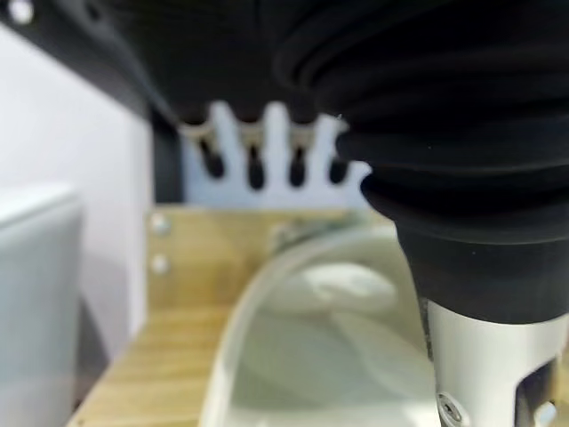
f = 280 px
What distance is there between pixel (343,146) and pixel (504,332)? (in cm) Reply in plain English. Just about 7.2 cm.
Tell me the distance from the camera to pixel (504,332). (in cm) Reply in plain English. 8.2 cm or so.
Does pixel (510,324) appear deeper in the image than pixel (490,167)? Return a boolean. True
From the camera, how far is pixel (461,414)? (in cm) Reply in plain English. 9.9 cm, roughly.
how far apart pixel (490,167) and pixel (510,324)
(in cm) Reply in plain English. Roughly 5.3 cm.
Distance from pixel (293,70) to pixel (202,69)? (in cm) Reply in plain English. About 3.2 cm, straight-line.
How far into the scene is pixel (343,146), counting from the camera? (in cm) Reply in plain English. The depth is 7.5 cm.
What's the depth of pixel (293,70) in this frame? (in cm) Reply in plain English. 7.0 cm from the camera.
